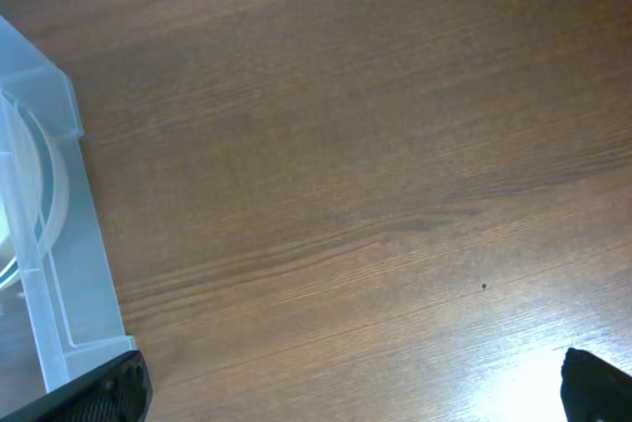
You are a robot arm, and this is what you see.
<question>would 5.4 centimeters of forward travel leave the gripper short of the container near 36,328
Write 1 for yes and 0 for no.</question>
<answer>1</answer>
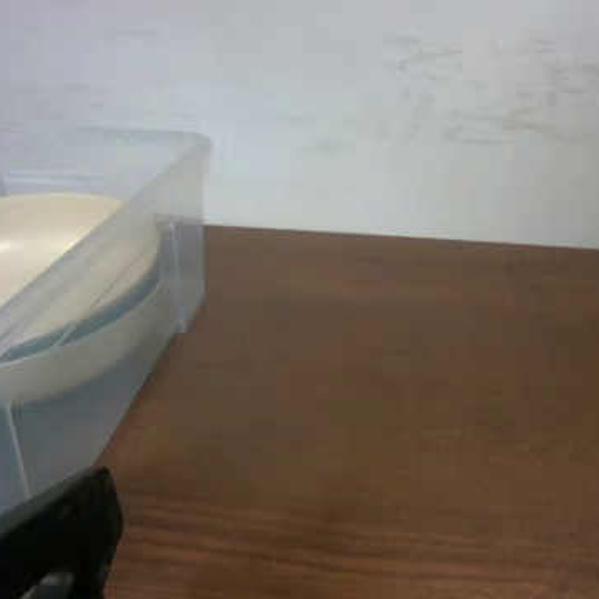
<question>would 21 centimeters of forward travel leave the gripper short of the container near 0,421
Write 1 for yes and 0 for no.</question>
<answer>0</answer>
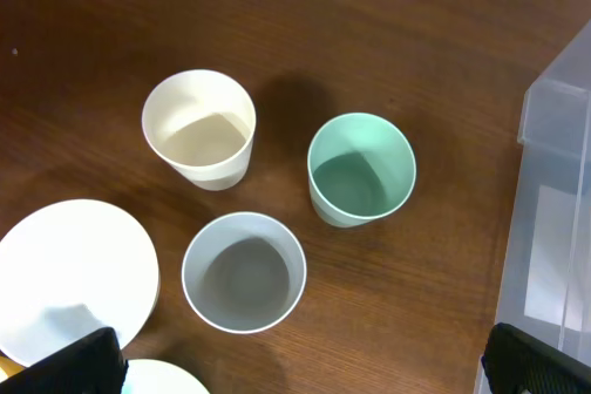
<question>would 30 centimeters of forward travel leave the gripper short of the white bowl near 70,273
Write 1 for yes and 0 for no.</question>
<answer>0</answer>
